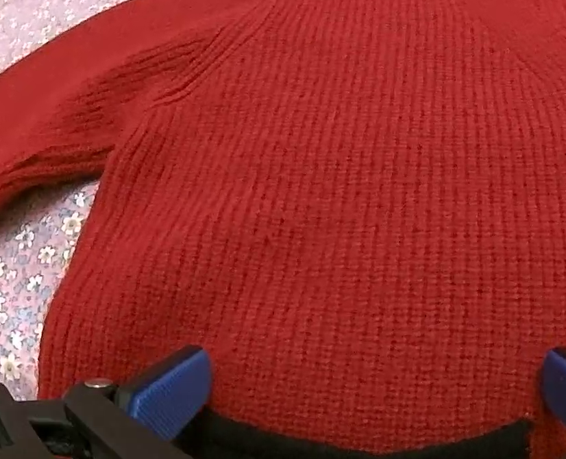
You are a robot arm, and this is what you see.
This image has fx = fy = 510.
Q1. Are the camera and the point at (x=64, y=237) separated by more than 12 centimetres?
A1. yes

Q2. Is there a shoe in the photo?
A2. No, there is no shoe in view.

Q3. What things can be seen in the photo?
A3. A red knitted garment, a floral fabric, a black area along the bottom and gripper fingers with blue pads are in view.

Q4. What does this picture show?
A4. A red ribbed knit garment is spread out on a floral-patterned fabric, with blue-tipped gripper fingers at the bottom of the view.

